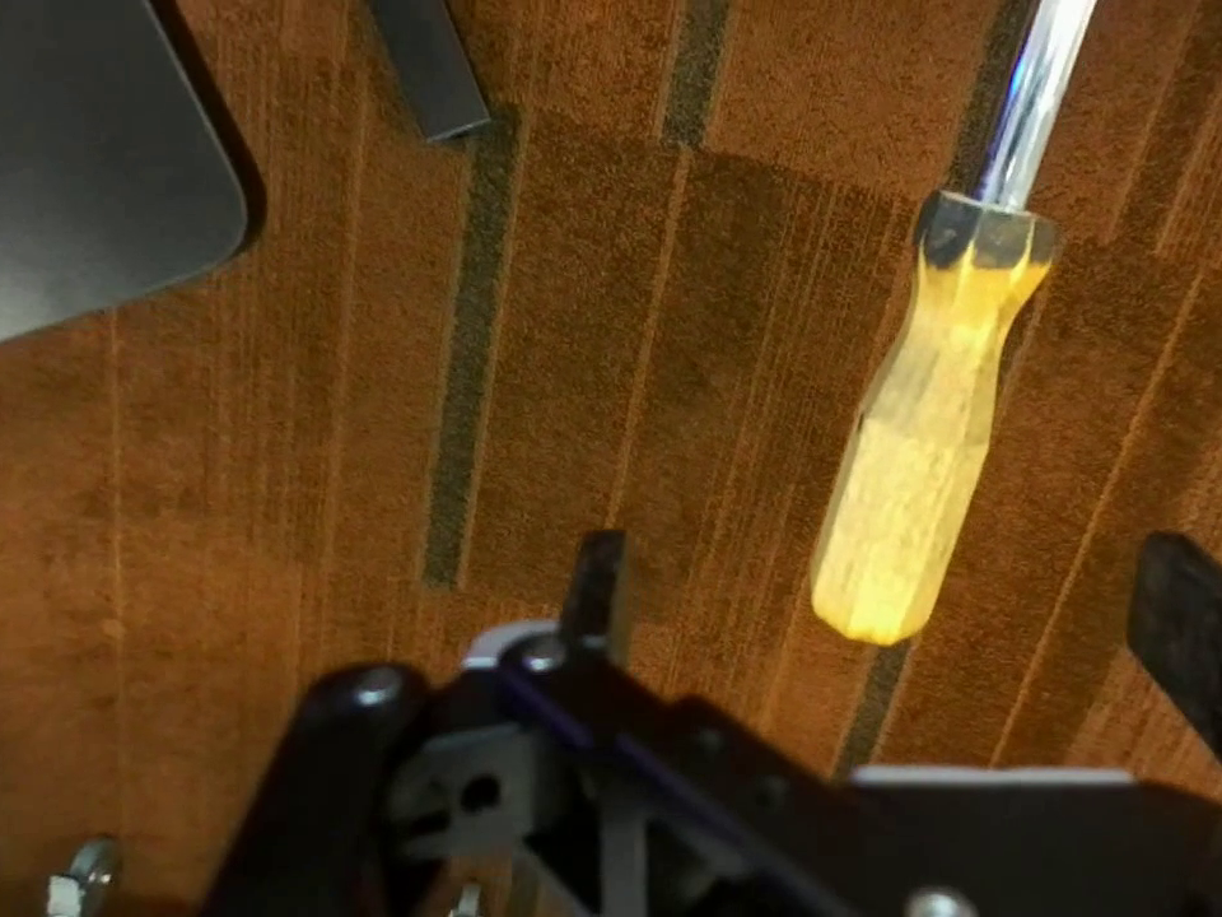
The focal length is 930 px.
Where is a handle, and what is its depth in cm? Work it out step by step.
Position in the image: (918, 443)
Edges: (854, 637), (996, 209)
Size in the image = √((996 − 854)² + (637 − 209)²) = 451 px
Actual size ≈ 11.6 cm
Depth = focal length × actual size / size in the image = 930 × 11.6 / 451 = 23.9 cm
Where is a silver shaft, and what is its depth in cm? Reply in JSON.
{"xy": [1048, 55], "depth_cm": 20.1}
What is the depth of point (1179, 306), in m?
1.091
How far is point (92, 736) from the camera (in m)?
1.298
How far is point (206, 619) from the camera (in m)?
1.228
